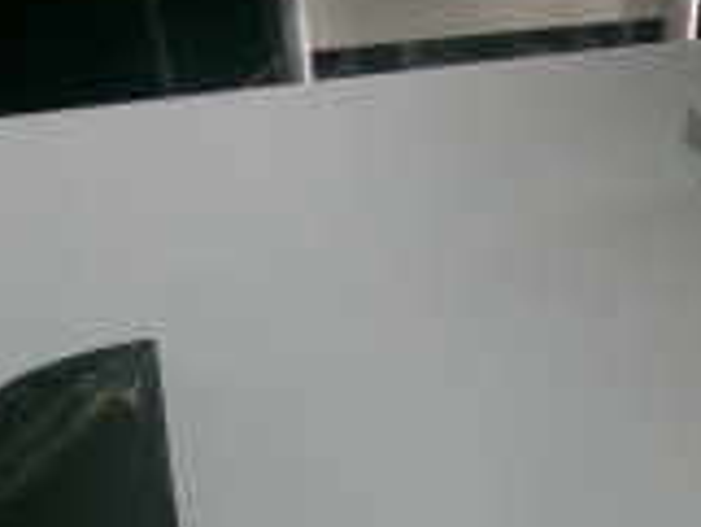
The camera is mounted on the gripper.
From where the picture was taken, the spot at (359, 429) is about 8.2 inches away.
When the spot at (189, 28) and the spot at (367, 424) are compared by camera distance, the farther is the spot at (189, 28).
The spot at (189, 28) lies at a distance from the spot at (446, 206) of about 54.3 inches.
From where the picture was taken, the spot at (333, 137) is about 14.0 inches away.
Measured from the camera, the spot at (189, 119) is 14.9 inches away.
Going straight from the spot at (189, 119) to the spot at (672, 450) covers 9.7 inches.
